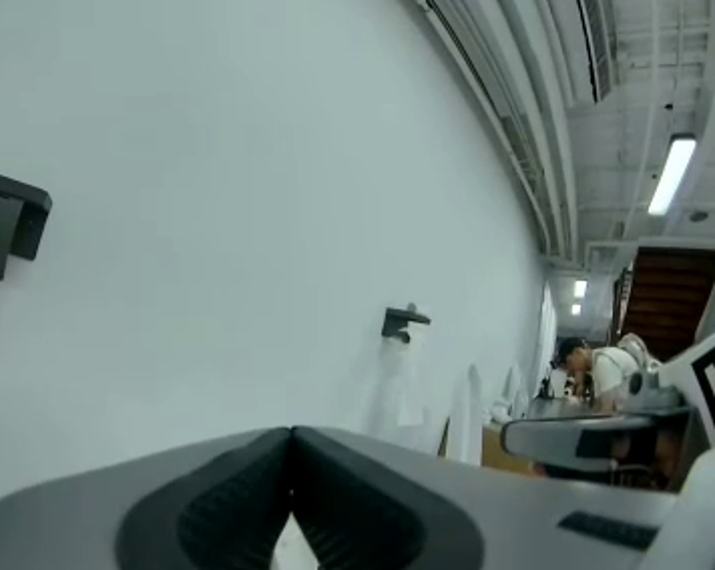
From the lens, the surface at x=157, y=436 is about 46.5 centimeters away.
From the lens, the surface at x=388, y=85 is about 100.8 centimeters away.
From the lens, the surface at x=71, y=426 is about 33.9 centimeters away.
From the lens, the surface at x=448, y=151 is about 141.6 centimeters away.
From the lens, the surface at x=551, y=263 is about 440.1 centimeters away.
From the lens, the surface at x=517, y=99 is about 171.2 centimeters away.
